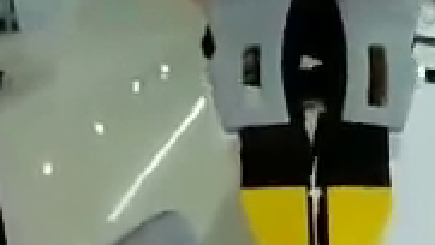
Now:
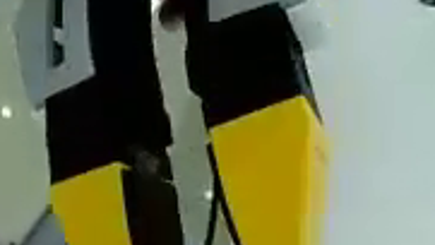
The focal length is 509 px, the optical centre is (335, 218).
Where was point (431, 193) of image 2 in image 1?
out of view
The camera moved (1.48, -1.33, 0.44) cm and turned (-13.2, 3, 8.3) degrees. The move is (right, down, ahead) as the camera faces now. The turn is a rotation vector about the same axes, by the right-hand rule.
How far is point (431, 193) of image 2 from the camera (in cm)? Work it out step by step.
Same point in image 1: out of view, so can't triangulate
Depth by eye ≈ 53.8 cm
